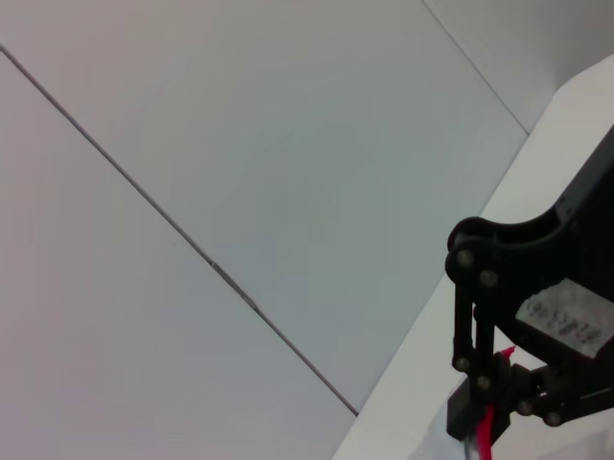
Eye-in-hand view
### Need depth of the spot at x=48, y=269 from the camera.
31.9 cm, roughly.

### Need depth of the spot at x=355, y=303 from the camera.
37.5 cm, roughly.

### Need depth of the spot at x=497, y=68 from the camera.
41.4 cm, roughly.

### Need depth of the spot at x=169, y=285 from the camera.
33.9 cm, roughly.

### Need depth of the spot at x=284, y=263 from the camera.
36.2 cm, roughly.

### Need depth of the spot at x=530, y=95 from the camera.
42.0 cm, roughly.

